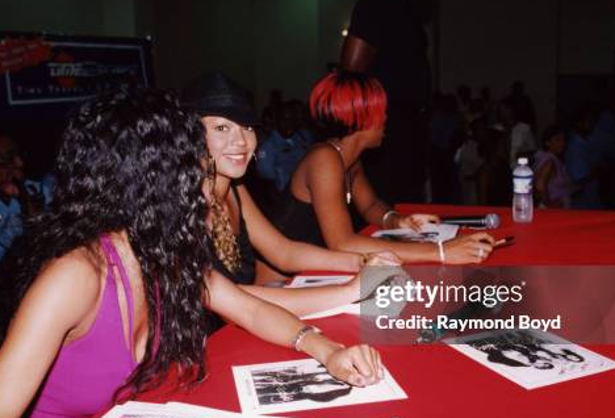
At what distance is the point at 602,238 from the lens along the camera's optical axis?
7.58ft

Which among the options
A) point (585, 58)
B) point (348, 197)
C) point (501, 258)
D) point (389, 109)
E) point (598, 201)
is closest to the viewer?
point (501, 258)

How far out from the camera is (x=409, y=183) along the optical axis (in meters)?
3.43

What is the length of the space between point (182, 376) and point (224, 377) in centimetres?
8

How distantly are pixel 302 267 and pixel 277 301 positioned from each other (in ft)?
1.50

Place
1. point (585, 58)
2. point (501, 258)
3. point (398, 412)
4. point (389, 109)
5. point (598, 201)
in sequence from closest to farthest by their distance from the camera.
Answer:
point (398, 412) → point (501, 258) → point (389, 109) → point (598, 201) → point (585, 58)

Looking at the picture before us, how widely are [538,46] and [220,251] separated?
329 inches

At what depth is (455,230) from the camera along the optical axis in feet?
7.93

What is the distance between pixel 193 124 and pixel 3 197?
85.9 inches

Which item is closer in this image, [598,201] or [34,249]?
[34,249]

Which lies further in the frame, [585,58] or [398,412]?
[585,58]

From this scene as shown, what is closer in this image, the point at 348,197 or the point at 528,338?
the point at 528,338

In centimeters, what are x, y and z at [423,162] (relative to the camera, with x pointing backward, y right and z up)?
(-359, 62, 25)

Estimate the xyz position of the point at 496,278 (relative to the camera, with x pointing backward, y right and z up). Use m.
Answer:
(-1.85, 0.52, -0.19)

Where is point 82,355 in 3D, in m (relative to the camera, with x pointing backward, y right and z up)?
(-1.15, -0.39, -0.26)

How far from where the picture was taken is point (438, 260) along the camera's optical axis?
2.05m

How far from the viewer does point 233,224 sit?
2.15m

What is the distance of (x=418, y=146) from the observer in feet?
11.2

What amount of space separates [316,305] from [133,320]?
57 centimetres

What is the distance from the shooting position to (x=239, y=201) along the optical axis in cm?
218

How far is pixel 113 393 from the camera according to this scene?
1.18 metres

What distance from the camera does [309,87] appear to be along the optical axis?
9.70 meters

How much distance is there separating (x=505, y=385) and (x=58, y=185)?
882 mm
